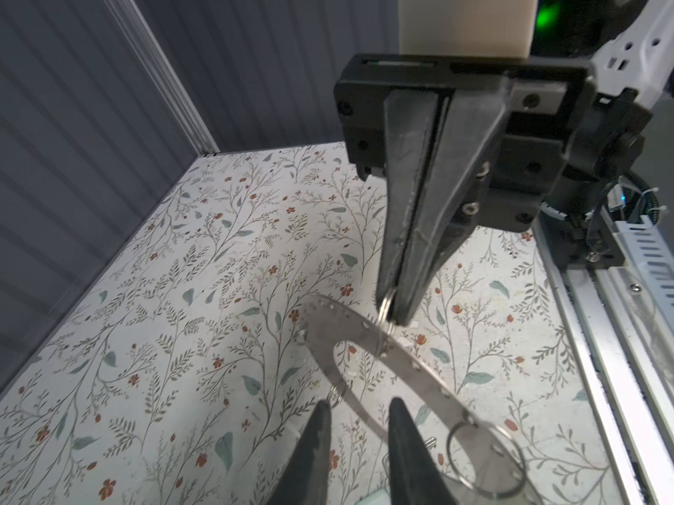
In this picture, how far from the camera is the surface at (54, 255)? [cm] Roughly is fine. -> approximately 51 cm
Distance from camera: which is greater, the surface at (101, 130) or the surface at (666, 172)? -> the surface at (101, 130)
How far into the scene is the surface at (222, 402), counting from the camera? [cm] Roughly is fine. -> approximately 33 cm
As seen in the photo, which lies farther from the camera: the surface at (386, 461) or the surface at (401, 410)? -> the surface at (386, 461)
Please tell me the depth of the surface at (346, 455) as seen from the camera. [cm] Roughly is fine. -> approximately 27 cm
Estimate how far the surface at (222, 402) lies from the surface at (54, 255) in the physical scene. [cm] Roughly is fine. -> approximately 41 cm
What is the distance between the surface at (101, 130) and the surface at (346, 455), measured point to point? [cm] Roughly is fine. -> approximately 68 cm
